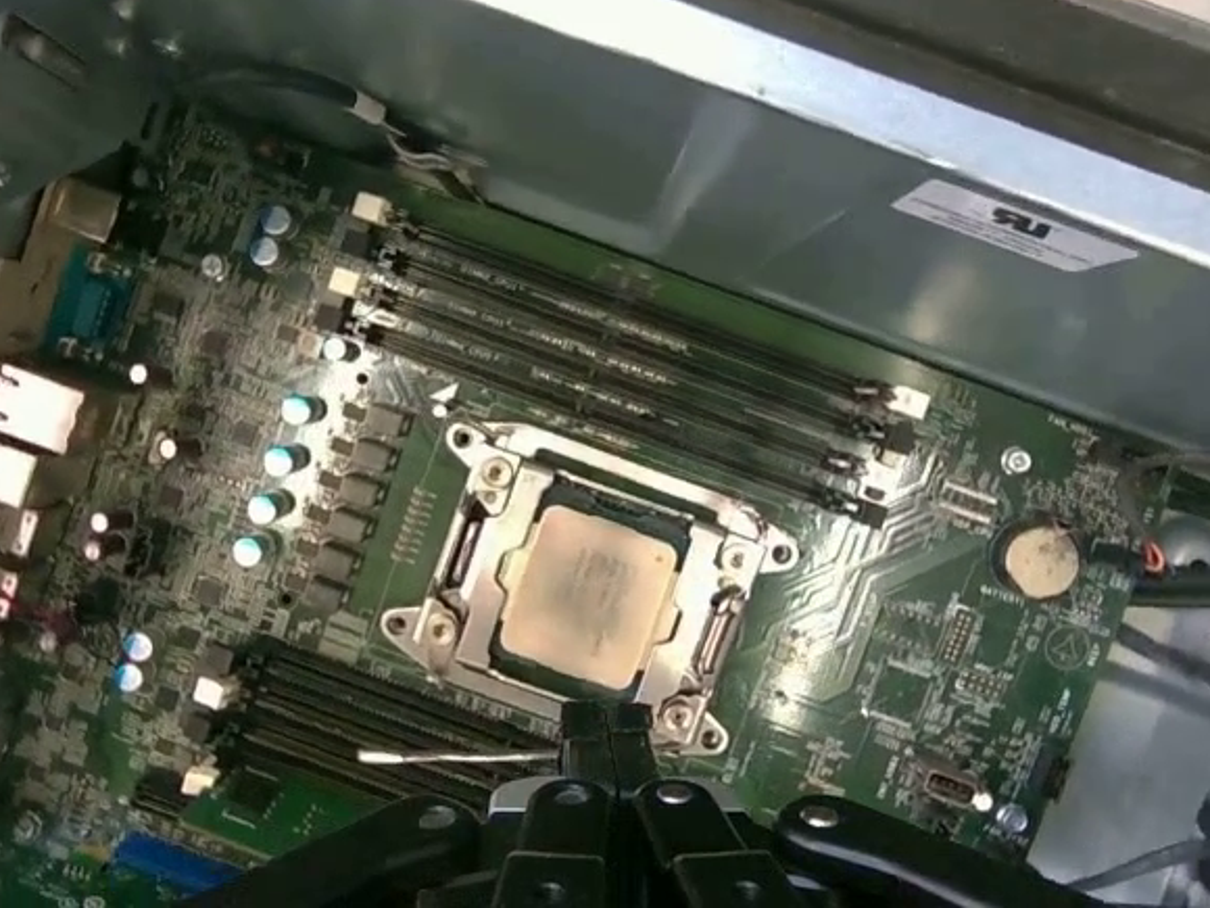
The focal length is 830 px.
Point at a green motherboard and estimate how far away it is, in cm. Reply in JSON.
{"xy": [741, 520], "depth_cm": 22.8}
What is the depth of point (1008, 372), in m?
0.209
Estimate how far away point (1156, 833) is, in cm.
24.4
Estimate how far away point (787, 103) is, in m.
0.080
